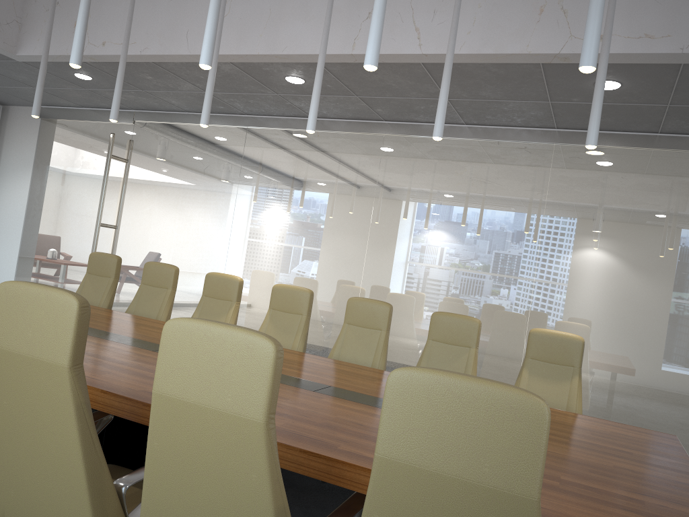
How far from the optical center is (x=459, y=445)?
5.06 feet

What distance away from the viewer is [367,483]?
7.48 ft

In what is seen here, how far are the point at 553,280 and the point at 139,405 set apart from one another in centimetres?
492

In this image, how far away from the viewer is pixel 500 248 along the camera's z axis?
6687 mm

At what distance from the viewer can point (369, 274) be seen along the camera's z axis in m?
7.28

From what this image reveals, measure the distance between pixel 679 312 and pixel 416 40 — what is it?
3.75 m

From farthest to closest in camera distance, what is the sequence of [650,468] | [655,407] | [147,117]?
[147,117], [655,407], [650,468]

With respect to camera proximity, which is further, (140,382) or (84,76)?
(84,76)

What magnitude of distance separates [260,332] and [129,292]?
7.47 m

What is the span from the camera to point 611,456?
10.0 feet

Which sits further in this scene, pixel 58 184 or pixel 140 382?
pixel 58 184

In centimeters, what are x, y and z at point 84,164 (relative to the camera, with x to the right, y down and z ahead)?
(-404, -146, 927)

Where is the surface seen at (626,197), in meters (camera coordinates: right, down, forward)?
(2.94, -0.64, 6.23)

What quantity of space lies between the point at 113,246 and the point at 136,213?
2.12 feet

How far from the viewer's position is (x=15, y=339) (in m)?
2.20

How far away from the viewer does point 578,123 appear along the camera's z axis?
620cm

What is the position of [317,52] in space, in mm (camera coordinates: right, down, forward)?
(-243, -1833, 5321)

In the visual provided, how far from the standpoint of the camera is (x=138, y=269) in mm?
8689

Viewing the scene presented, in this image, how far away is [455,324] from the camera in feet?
16.5

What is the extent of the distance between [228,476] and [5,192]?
9.85 meters

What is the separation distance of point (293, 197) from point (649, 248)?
4.19 meters

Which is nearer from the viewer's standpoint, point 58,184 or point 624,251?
point 624,251

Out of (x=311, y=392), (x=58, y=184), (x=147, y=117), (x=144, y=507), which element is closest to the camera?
(x=144, y=507)
